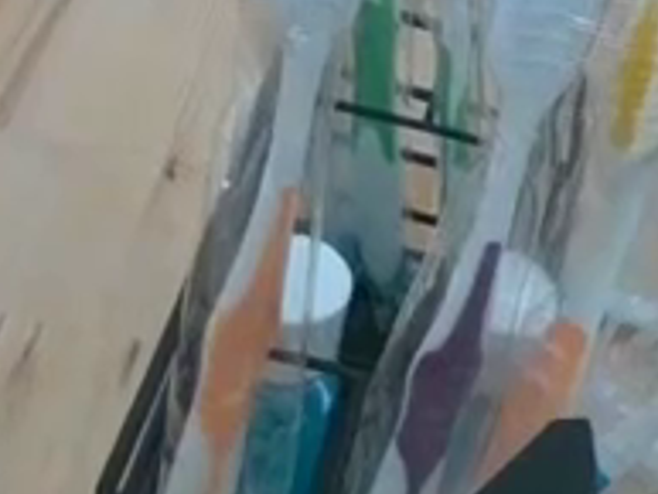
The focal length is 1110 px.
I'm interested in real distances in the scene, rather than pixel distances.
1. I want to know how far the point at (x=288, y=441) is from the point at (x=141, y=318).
5 inches.
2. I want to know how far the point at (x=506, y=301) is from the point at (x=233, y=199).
2 inches.
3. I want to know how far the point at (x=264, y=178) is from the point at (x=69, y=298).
7 inches.
